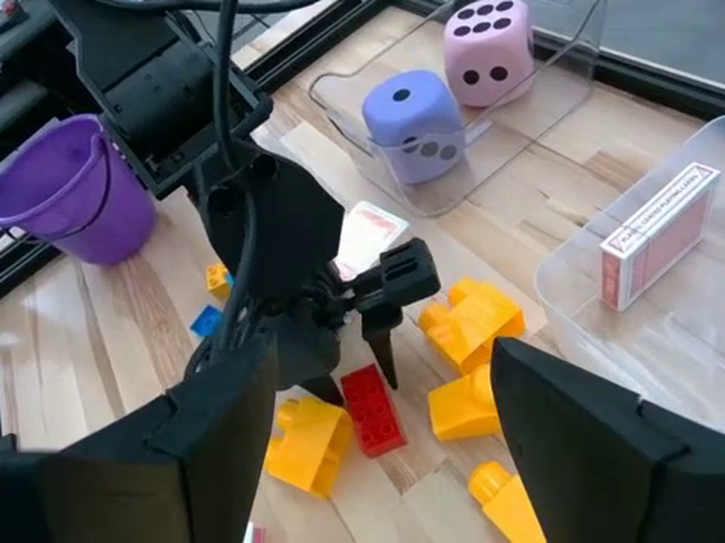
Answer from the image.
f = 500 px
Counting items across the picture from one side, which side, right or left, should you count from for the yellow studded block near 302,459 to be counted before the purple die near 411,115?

left

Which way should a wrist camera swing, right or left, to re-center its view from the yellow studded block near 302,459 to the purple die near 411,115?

right

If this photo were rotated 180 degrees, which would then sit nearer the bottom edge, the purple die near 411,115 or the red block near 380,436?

the purple die

